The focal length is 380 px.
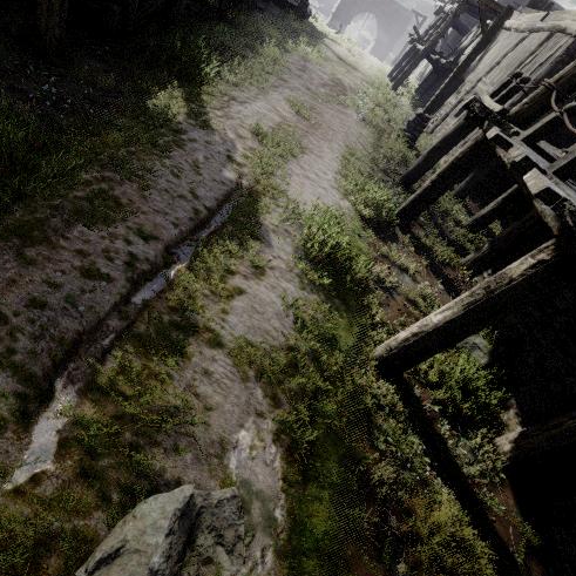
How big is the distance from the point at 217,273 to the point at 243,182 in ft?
7.88

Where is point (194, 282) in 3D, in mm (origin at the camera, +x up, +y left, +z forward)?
(80, 1114, 4339)

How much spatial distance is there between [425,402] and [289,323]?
228 centimetres

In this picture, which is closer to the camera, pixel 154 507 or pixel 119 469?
pixel 154 507

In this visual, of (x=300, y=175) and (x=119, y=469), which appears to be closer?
(x=119, y=469)

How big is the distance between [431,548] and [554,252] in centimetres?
309

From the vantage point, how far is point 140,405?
315 centimetres

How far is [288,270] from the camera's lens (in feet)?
17.5

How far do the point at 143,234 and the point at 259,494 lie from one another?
301 cm

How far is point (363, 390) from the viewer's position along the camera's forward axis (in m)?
4.97

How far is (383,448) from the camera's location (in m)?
4.59

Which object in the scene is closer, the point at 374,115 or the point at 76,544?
the point at 76,544

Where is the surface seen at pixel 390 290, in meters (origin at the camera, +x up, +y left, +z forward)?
(-0.01, -1.79, 6.93)

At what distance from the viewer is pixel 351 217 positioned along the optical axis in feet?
25.0

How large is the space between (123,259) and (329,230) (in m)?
3.29

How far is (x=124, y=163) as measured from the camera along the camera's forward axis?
190 inches

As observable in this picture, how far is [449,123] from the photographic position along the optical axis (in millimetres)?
16157

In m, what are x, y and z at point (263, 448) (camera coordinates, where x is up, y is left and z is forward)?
(-1.43, 0.24, 3.52)

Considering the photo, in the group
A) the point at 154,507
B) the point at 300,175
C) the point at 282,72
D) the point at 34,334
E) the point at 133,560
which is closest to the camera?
the point at 133,560

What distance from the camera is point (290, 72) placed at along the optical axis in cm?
1246

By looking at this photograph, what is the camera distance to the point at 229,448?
3330 millimetres

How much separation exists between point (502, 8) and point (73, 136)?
13.1m

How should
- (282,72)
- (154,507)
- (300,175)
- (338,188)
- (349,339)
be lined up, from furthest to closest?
(282,72)
(338,188)
(300,175)
(349,339)
(154,507)
